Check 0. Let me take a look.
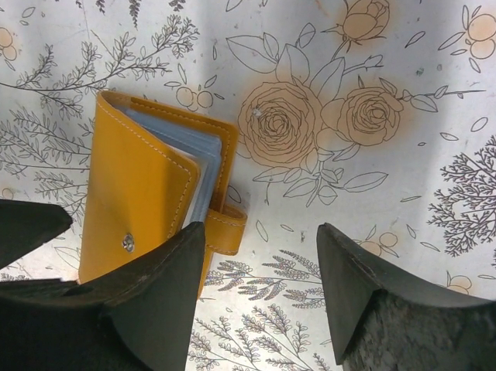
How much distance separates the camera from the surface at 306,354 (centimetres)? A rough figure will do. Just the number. 20
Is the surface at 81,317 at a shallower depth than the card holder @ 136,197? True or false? true
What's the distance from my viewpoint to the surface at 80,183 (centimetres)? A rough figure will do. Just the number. 20
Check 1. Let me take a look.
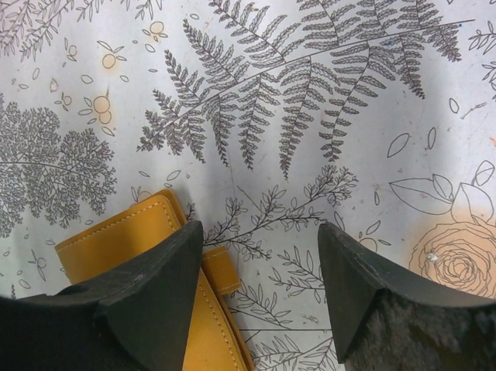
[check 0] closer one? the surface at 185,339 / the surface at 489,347 surface at 489,347
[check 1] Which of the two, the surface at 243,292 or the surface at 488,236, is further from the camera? surface at 243,292
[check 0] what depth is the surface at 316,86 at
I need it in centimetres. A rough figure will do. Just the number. 15
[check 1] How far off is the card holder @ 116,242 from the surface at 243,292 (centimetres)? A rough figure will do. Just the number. 6
